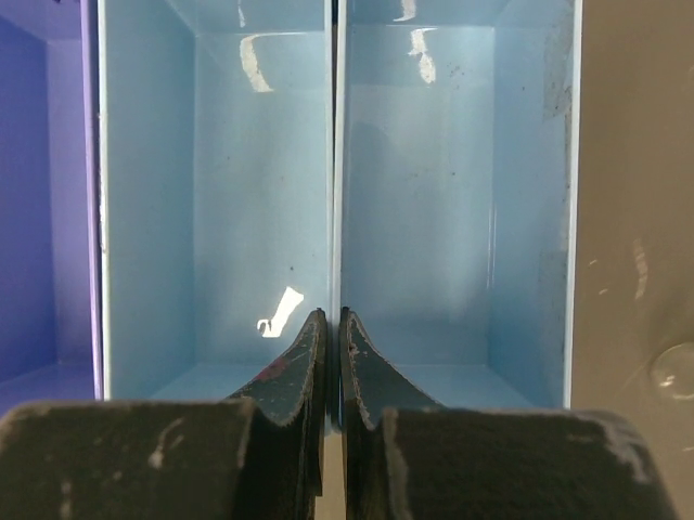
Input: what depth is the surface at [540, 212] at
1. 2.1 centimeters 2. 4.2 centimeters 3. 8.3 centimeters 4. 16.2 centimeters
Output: 4
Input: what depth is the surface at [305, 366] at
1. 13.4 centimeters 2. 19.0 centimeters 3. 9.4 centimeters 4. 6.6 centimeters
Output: 3
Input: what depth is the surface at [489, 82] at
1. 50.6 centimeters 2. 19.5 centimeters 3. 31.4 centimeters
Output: 2
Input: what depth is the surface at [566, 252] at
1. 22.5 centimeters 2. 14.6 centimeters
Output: 2
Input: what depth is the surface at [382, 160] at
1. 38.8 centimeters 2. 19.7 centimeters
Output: 2
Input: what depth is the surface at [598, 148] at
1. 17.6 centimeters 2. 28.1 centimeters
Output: 2
